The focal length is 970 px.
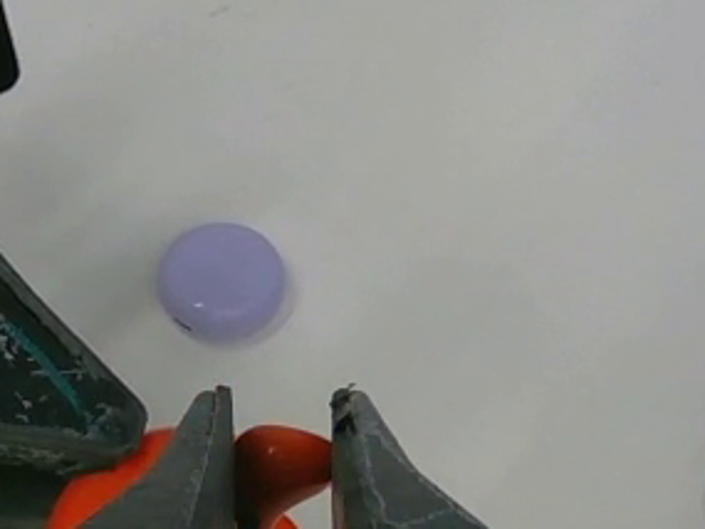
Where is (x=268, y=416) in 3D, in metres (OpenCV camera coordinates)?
(-0.031, 0.056, 0.355)

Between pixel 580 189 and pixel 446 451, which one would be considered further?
pixel 580 189

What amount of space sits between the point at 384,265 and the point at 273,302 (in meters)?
0.05

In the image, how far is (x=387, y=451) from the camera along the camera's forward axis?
0.379 feet

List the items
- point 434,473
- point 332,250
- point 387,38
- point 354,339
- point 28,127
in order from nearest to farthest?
point 434,473 < point 354,339 < point 332,250 < point 28,127 < point 387,38

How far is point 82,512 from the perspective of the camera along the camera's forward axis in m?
0.17

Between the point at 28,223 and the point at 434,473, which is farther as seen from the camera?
the point at 28,223

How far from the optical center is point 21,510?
0.18 metres

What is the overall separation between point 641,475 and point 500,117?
17.7 centimetres

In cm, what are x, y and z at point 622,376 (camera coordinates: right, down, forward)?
(10.3, 4.3, 37.4)

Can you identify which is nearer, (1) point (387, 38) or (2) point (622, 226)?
(2) point (622, 226)

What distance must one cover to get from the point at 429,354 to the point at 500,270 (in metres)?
0.05

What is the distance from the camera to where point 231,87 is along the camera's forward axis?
0.45 metres

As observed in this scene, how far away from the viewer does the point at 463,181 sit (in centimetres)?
42.6

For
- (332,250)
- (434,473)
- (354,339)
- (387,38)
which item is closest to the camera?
(434,473)

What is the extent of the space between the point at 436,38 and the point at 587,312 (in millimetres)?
164

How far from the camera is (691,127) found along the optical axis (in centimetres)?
45.3

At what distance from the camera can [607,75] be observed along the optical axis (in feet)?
1.54

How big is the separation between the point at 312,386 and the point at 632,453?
11.9cm

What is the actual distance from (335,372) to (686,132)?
0.676 feet

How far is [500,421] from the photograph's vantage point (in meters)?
0.36

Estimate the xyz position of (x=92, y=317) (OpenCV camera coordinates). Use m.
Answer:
(-0.102, 0.021, 0.373)

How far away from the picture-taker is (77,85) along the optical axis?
0.44 metres
